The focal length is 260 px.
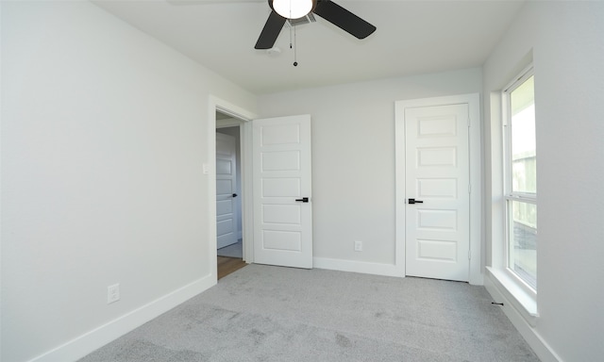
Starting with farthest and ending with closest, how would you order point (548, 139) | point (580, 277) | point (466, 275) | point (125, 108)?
point (466, 275), point (125, 108), point (548, 139), point (580, 277)

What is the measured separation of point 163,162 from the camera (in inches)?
92.4

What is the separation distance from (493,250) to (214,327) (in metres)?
2.72

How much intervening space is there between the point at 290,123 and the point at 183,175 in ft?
5.16

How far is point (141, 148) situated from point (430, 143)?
2.99m

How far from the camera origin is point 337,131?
344 centimetres

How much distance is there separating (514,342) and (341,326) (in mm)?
1212

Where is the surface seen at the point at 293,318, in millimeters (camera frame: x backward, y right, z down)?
(-2184, -76, 1163)

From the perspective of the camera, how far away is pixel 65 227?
166cm

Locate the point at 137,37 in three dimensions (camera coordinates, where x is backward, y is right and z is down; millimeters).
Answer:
(-2123, -1356, -1185)

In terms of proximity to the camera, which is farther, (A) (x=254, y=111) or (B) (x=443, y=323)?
(A) (x=254, y=111)

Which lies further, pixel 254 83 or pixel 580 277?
pixel 254 83

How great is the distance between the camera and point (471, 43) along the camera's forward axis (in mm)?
2373

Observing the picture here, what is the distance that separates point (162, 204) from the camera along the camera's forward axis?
7.66 ft

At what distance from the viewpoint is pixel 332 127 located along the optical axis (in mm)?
3457

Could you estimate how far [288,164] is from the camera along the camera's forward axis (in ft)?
11.6

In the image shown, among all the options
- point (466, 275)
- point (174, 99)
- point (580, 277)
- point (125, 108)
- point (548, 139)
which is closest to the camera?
point (580, 277)

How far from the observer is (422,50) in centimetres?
249

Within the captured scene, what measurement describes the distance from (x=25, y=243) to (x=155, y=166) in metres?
0.97

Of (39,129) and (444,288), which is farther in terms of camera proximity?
(444,288)

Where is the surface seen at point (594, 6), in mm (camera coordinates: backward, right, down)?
(-1192, 1350, -809)

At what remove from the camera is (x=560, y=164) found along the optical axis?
4.81ft

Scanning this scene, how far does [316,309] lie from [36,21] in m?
2.83
